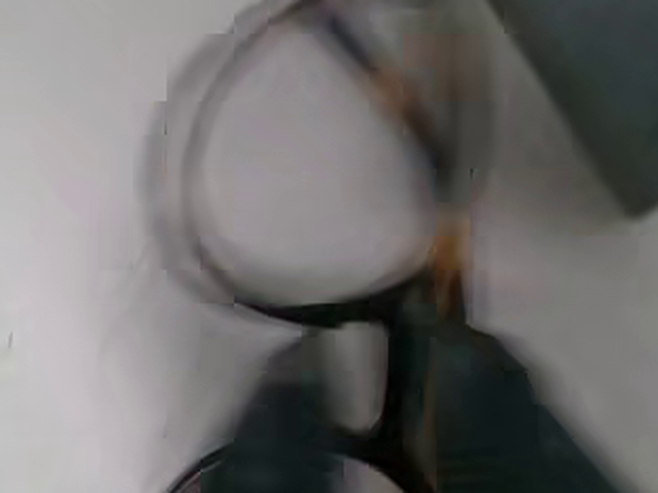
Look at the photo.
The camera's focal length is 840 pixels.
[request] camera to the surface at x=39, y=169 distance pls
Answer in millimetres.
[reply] 125 millimetres.
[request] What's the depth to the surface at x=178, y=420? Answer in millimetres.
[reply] The camera is 119 millimetres from the surface at x=178, y=420.
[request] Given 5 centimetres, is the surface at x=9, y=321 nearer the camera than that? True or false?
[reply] false
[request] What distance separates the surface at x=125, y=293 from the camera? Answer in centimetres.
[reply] 12.2 centimetres.
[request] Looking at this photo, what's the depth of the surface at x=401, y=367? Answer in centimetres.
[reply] The camera is 10.2 centimetres from the surface at x=401, y=367.
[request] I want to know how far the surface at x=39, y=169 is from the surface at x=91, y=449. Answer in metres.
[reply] roughly 0.043 metres
